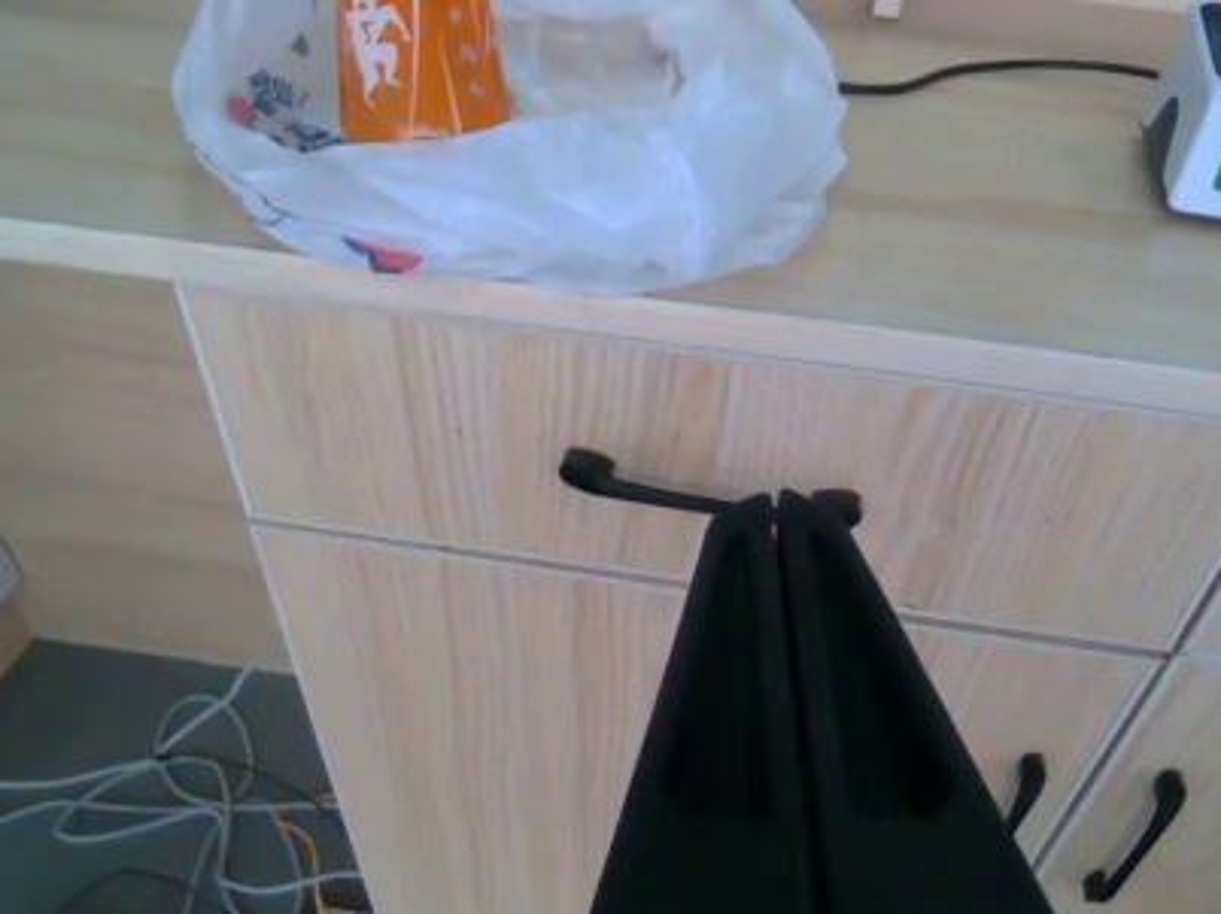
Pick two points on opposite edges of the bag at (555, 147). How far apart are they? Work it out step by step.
Real size ~ 22.9 cm
Edges: (195, 147), (839, 147)
Size in the image = 839 - 195 = 644 px
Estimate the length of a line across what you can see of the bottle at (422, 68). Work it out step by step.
Real size ~ 6.1 cm
Edges: (340, 72), (501, 66)
Size in the image = sqrt((501 - 340)**2 + (72 - 66)**2) = 161 px
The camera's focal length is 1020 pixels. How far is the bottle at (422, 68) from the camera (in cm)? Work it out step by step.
Depth = focal length * real size / size in the image = 1020 * 6.1 / 161 = 38.6 cm
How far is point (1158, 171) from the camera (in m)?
0.508
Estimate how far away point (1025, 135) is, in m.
0.535
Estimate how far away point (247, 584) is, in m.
1.267
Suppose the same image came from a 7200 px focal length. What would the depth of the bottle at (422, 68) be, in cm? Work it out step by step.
Depth = focal length * real size / size in the image = 7200 * 6.1 / 161 = 272.8 cm
